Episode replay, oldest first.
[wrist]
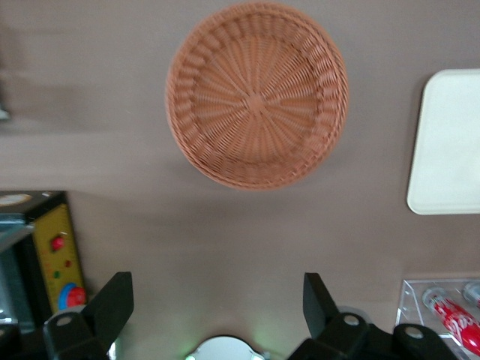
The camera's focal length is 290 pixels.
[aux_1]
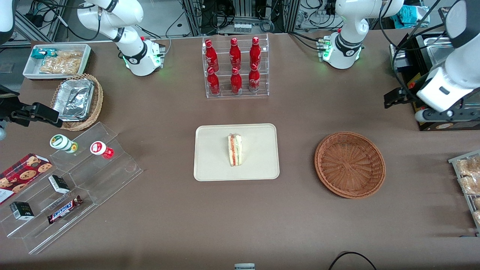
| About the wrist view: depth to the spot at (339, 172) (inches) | 21.9 |
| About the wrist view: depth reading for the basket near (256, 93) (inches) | 19.7 |
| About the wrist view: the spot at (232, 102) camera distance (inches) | 20.0 |
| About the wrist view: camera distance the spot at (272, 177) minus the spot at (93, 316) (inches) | 16.0 |
